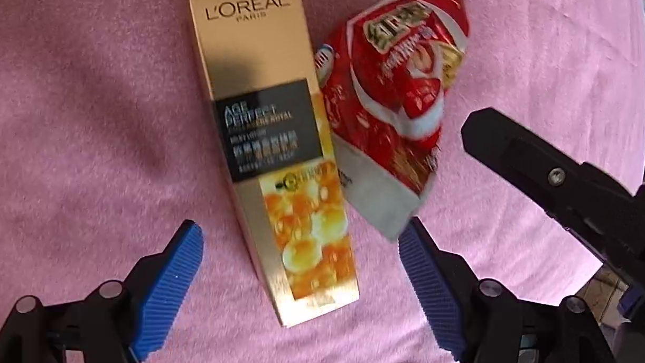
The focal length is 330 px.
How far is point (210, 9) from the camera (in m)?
0.084
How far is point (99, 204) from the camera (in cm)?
11.0
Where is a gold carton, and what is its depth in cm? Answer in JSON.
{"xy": [256, 60], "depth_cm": 9.1}
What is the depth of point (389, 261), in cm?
15.5
